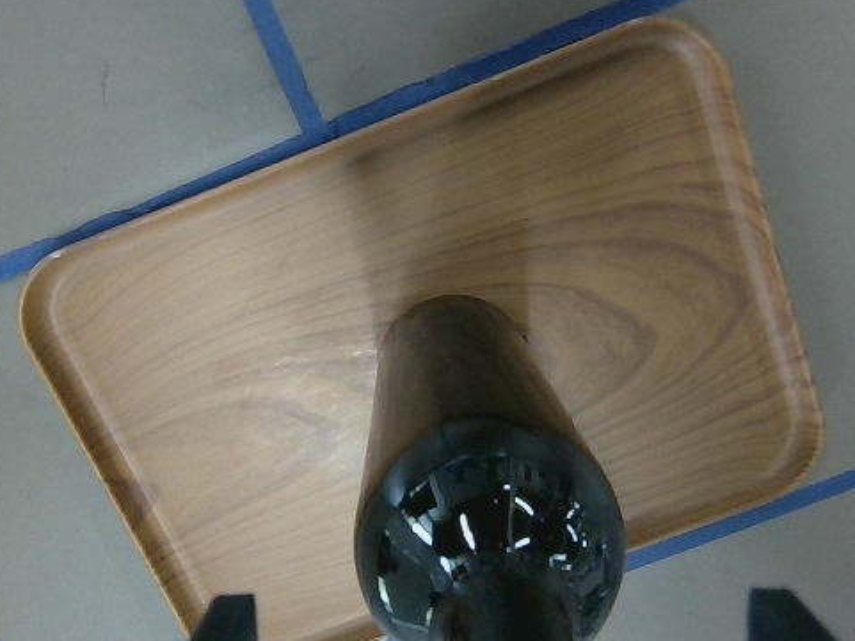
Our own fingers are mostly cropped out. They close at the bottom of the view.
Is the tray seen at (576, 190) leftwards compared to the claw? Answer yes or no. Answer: no
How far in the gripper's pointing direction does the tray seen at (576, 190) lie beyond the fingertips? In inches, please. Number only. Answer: 8.0
